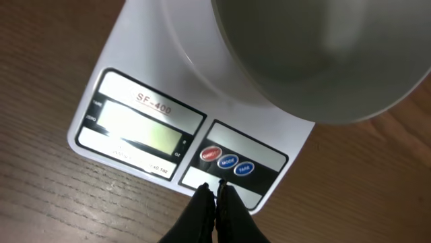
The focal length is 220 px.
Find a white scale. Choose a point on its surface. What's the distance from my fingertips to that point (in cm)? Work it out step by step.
Where the fingertips would meet: pixel (215, 199), depth ≈ 9.5 cm
White scale: pixel (134, 55), depth ≈ 12.9 cm
Forward = object depth - fingertip depth = 12.9 - 9.5 = 3.4 cm
Right of the fingertips ≈ -4.8 cm
Down from the fingertips ≈ -7.3 cm
Distance = sqrt(forward^2 + right^2 + down^2) = sqrt(3.4^2 + (-4.8)^2 + (-7.3)^2) = 9.4 cm
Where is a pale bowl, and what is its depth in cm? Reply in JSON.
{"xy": [316, 61], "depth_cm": 13.7}
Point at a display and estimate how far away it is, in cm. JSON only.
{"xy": [138, 128], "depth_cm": 14.2}
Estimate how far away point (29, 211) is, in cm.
15.3
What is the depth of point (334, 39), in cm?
13.7
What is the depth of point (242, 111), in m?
0.151
